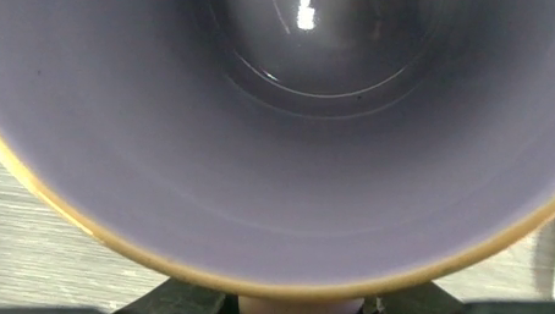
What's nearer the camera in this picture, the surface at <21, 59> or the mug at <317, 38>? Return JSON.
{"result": "surface at <21, 59>"}

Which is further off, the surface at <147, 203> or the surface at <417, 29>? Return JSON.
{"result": "surface at <417, 29>"}

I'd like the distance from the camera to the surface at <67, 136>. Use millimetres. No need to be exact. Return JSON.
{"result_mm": 72}

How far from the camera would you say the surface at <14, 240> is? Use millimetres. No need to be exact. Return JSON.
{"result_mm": 304}

